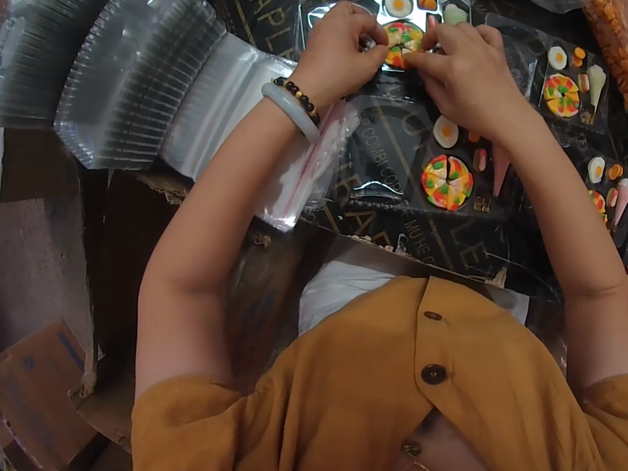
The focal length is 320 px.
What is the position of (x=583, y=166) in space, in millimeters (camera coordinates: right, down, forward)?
(331, -83, 280)

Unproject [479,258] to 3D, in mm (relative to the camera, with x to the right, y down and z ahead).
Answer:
(192, 30, 333)

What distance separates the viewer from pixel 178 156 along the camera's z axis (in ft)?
1.157

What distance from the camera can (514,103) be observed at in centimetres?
21.2

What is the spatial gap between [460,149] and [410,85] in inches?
3.58

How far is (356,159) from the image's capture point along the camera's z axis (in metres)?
0.328

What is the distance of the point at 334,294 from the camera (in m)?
0.479

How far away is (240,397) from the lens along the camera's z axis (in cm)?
20.3

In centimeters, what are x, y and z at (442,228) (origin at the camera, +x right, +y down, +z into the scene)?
(14.3, -0.6, 33.2)

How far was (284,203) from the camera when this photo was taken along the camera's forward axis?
0.344 metres

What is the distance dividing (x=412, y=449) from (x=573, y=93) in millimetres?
413

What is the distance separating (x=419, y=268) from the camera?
0.420 m

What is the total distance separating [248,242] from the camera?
33.2cm

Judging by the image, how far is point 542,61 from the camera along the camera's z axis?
0.878ft

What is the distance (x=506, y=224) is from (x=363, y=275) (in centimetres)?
21.6
